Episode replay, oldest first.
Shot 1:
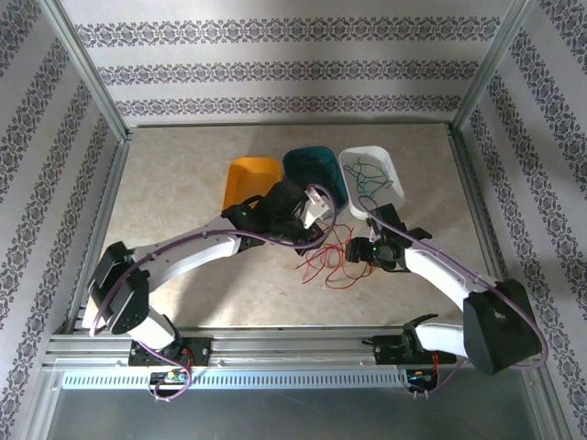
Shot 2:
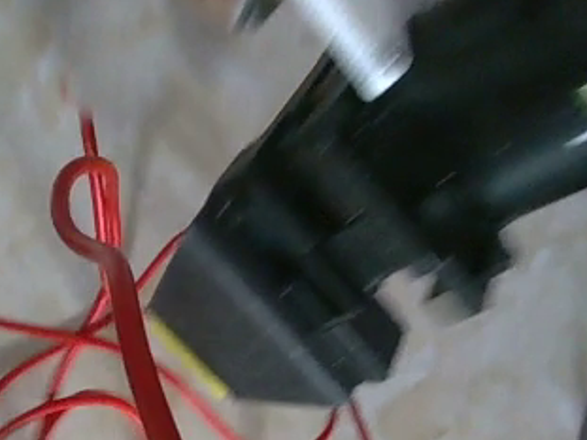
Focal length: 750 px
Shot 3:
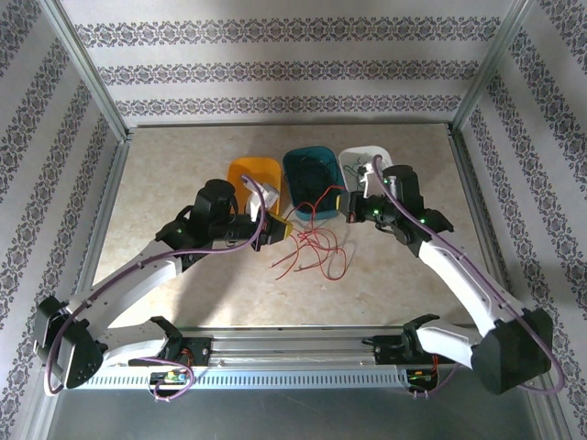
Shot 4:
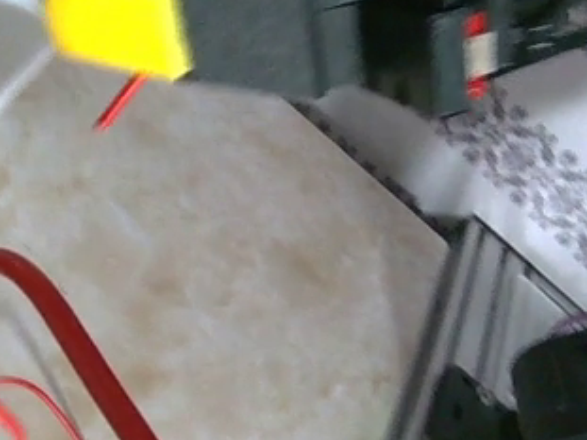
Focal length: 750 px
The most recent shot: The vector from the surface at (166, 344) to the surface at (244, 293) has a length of 80 mm.
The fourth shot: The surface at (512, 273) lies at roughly 719 mm from the camera.
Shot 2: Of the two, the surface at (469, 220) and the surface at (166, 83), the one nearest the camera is the surface at (469, 220).
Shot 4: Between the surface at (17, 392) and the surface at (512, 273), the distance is 505 mm.
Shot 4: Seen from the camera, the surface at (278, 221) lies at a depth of 553 mm.
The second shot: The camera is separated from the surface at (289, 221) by 165 mm.
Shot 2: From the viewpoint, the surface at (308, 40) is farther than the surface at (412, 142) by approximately 190 mm.
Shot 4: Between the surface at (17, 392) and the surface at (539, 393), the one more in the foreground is the surface at (17, 392).
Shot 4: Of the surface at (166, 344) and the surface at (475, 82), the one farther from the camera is the surface at (166, 344).
